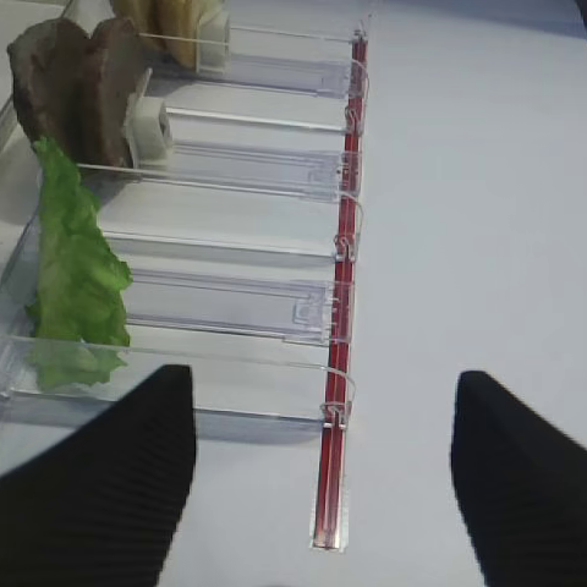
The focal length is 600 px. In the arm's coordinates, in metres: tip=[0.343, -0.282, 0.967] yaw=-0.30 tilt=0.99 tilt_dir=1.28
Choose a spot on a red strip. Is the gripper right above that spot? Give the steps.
Red strip: at (349, 280)
Where the gripper would land: (330, 558)
Error right in the image ≈ 0.011 m
Error up in the image ≈ 0.149 m
Image right, in the arm's axes = (cos(yaw), sin(yaw)) = (cos(-0.30), sin(-0.30)) = (0.955, -0.296)
Image up, in the arm's axes = (-sin(yaw), cos(yaw)) = (0.296, 0.955)
Move = error right × image right + error up × image up = 0.011 × (0.955, -0.296) + 0.149 × (0.296, 0.955) = (0.055, 0.139) m
New position = tip + move = (0.343, -0.282) + (0.055, 0.139) = (0.398, -0.143) m
Length of the move = √(0.055² + 0.139²) = 0.149 m
Lined up (within 0.02 m)? 0.149 ≥ 0.02, so no
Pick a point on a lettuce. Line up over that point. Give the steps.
Lettuce: at (73, 268)
Where the gripper would land: (330, 558)
Error right in the image ≈ -0.111 m
Error up in the image ≈ 0.101 m
Image right, in the arm's axes = (cos(yaw), sin(yaw)) = (cos(-0.30), sin(-0.30)) = (0.955, -0.296)
Image up, in the arm's axes = (-sin(yaw), cos(yaw)) = (0.296, 0.955)
Move = error right × image right + error up × image up = -0.111 × (0.955, -0.296) + 0.101 × (0.296, 0.955) = (-0.076, 0.129) m
New position = tip + move = (0.343, -0.282) + (-0.076, 0.129) = (0.267, -0.153) m
Length of the move = √((-0.076)² + 0.129²) = 0.150 m
Already lined up (within 0.02 m)? 0.150 ≥ 0.02, so no
